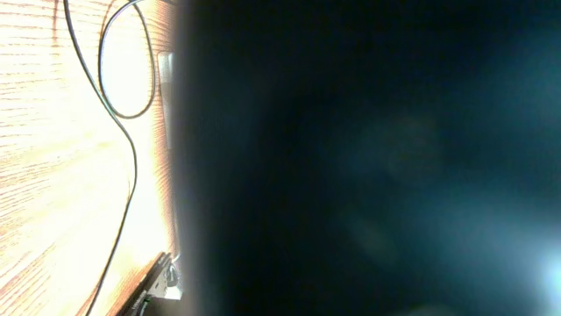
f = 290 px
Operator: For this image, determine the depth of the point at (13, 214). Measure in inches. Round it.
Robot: 11
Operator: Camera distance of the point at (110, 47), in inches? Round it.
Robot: 16
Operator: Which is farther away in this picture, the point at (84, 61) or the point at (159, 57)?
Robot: point at (159, 57)
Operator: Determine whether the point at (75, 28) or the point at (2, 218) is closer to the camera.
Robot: point at (2, 218)
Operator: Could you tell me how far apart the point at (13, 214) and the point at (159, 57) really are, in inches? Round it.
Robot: 15
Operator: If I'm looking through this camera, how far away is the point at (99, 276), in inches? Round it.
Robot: 16
